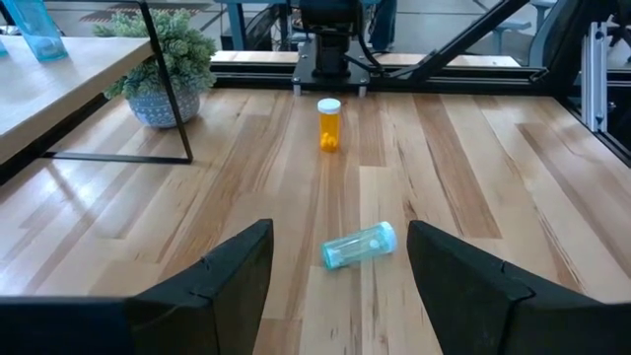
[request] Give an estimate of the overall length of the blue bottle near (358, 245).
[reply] I'd say 6.5 cm.
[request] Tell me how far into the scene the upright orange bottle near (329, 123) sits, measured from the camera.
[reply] It's about 38.3 cm away.
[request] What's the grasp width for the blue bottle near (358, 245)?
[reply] About 2.3 cm, judging by the image.
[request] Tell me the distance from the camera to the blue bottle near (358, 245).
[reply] It's 27.4 cm away.
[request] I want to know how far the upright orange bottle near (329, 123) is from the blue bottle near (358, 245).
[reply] ~16.5 cm
